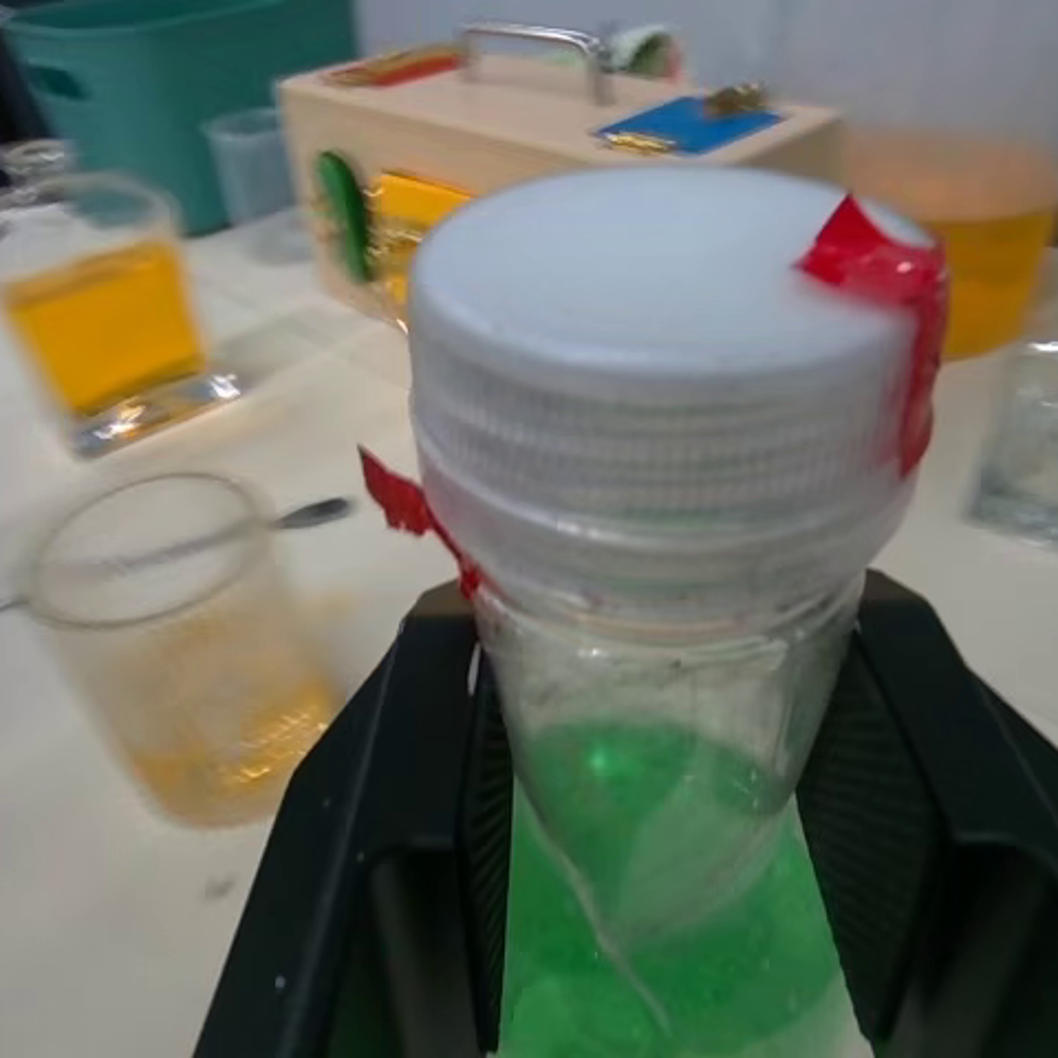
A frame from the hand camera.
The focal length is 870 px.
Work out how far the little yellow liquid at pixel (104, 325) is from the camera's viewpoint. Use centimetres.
around 41.9 cm
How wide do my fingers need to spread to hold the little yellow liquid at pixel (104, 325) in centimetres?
around 7.5 cm
